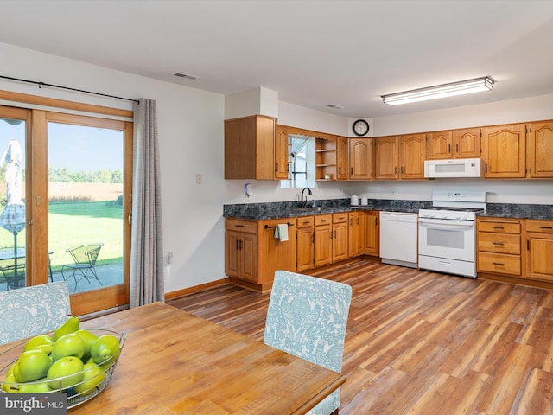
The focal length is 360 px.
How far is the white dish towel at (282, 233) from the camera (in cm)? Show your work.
Opposite edges: (281, 223), (281, 242)
Physical size ≈ 22.7 cm
Size in the image = 242 − 223 = 19 px
Distance from the camera = focal length × physical size ÷ size in the image = 360 × 22.7 ÷ 19 = 430.1 cm
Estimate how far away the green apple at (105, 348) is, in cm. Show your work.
Opposite edges: (105, 334), (105, 365)
Physical size ≈ 8.6 cm
Size in the image = 365 − 334 = 31 px
Distance from the camera = focal length × physical size ÷ size in the image = 360 × 8.6 ÷ 31 = 99.9 cm
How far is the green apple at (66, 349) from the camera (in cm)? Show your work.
Opposite edges: (52, 349), (84, 349)
Physical size ≈ 8.6 cm
Size in the image = 84 − 52 = 32 px
Distance from the camera = focal length × physical size ÷ size in the image = 360 × 8.6 ÷ 32 = 96.8 cm
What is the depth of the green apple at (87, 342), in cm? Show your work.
Opposite edges: (79, 330), (89, 355)
Physical size ≈ 7.6 cm
Size in the image = √((89 − 79)² + (355 − 330)²) = 27 px
Distance from the camera = focal length × physical size ÷ size in the image = 360 × 7.6 ÷ 27 = 101.3 cm
